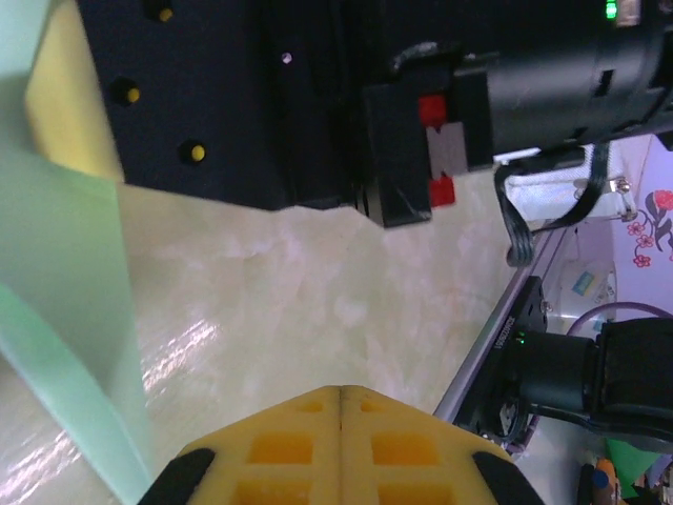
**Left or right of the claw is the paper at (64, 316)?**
The paper at (64, 316)? left.

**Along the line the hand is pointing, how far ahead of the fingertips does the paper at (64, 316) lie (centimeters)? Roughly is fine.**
2cm from the fingertips.

